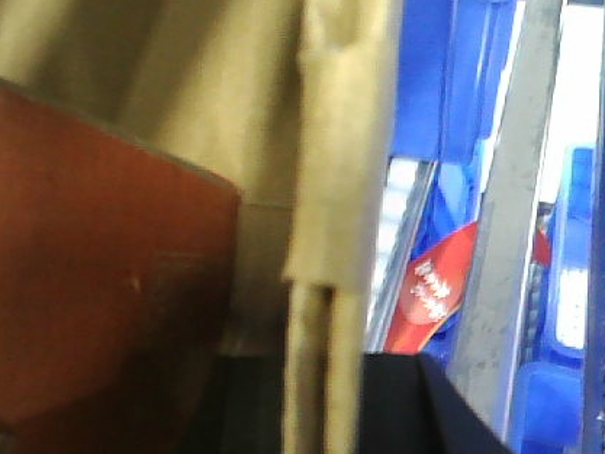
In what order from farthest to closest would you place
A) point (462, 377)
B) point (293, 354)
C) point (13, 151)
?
point (462, 377) > point (13, 151) > point (293, 354)

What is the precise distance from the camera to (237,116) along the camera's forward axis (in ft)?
0.845

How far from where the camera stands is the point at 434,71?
19.84 inches

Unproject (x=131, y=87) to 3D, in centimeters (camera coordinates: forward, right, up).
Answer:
(27.5, -6.5, 5.4)

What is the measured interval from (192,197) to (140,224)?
2.6 centimetres

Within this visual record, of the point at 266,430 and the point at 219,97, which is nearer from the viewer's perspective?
the point at 266,430

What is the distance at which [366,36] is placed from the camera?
8.2cm

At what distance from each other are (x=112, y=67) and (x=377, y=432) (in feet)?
0.740

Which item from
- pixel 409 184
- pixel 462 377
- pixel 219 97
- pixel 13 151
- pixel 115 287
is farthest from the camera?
pixel 409 184

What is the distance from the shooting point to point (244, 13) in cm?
26.2

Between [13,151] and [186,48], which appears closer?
[13,151]

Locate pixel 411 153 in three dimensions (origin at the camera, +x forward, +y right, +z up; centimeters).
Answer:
(59.5, 9.1, 6.2)

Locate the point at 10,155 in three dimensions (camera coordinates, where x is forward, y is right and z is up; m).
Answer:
(0.102, -0.041, 0.010)

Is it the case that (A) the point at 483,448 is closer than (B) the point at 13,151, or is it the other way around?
(A) the point at 483,448

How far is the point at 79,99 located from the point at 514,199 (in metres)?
0.309

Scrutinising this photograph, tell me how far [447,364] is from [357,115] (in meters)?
0.353

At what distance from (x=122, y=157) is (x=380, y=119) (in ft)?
0.198

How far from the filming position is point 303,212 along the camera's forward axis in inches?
3.11

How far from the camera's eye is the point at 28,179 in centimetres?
10.6

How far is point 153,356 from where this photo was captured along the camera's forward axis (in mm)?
140

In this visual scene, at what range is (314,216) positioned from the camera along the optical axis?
78 millimetres

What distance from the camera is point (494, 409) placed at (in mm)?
394
